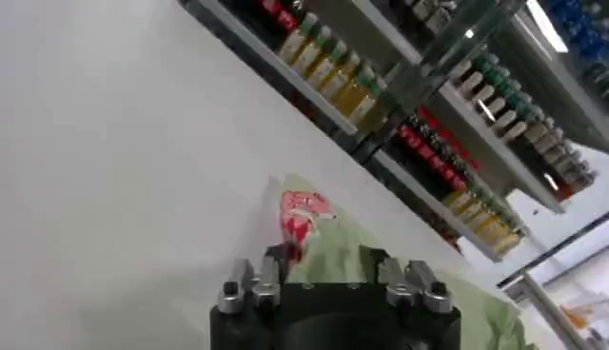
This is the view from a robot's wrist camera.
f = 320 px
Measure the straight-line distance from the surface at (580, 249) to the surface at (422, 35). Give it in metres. 2.331 metres
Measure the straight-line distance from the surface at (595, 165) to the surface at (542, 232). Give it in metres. 0.597 metres
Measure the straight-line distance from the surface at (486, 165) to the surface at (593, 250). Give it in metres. 1.756 metres
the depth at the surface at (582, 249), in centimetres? 232.6 centimetres
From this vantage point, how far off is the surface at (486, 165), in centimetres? 137.5 centimetres
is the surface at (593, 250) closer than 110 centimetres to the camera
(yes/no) No
